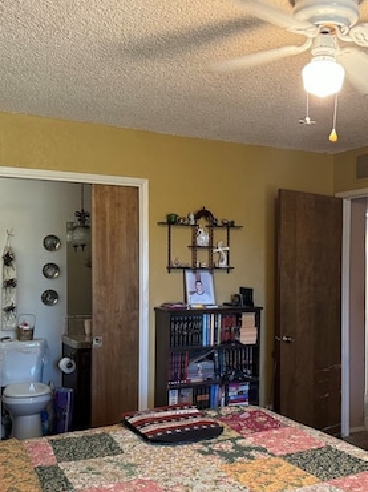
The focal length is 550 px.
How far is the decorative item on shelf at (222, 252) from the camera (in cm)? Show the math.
Endpoints: (221, 240), (220, 268)
Physical size ≈ 21.2 cm
Apparent size = sqrt((221 - 220)^2 + (268 - 240)^2) = 28 px
Distance from the camera = focal length * physical size / apparent size = 550 * 21.2 / 28 = 416.4 cm
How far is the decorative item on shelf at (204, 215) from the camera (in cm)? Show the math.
Endpoints: (192, 215), (218, 219)
Physical size ≈ 19.5 cm
Apparent size = sqrt((218 - 192)^2 + (219 - 215)^2) = 26 px
Distance from the camera = focal length * physical size / apparent size = 550 * 19.5 / 26 = 412.5 cm
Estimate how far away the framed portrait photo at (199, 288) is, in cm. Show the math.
Endpoints: (199, 269), (199, 307)
Physical size ≈ 29.0 cm
Apparent size = 307 - 269 = 38 px
Distance from the camera = focal length * physical size / apparent size = 550 * 29.0 / 38 = 419.7 cm
